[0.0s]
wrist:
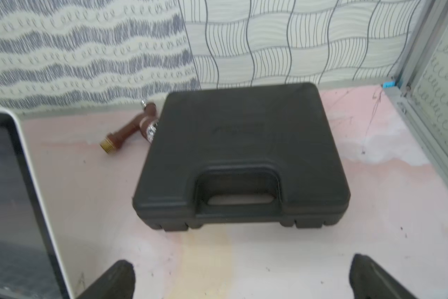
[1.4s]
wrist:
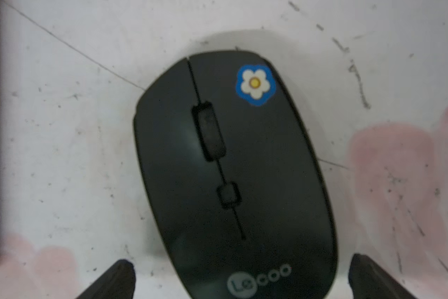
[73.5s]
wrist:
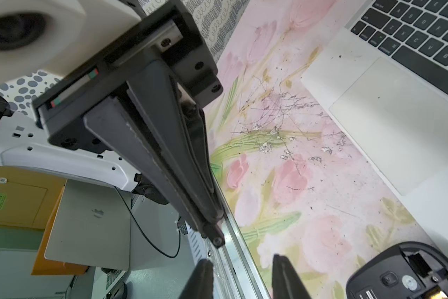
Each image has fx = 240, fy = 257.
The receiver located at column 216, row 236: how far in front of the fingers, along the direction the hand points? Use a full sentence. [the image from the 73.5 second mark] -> Counting only the direction the gripper points, the receiver located at column 216, row 236 is ahead of the jaw tips by 1.0in.
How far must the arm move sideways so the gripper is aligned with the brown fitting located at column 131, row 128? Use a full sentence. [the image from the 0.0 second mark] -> Lining my fingers up with the brown fitting located at column 131, row 128 takes a sideways move of 7.0in to the left.
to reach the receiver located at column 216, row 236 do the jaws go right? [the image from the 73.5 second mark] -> No
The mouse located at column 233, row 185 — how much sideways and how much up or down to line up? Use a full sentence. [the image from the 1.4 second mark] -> To line the gripper up with the mouse located at column 233, row 185, it should move 0.1in to the left and 1.6in up.
